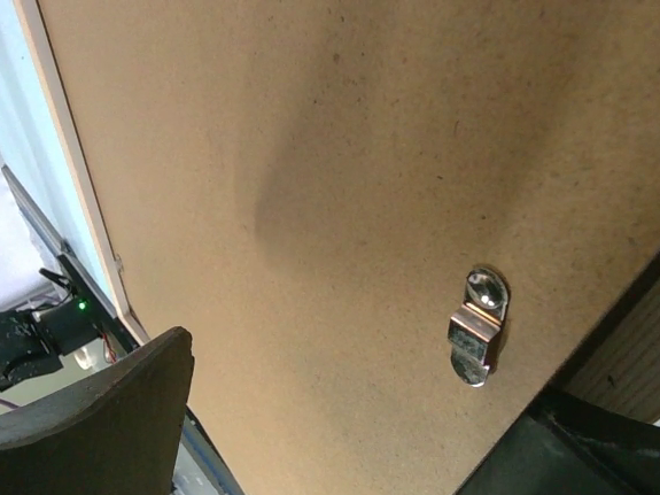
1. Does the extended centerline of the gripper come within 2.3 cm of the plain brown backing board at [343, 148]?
No.
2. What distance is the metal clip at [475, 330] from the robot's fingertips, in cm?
5.7 cm.
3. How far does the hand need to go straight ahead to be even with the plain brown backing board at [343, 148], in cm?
2.2 cm.
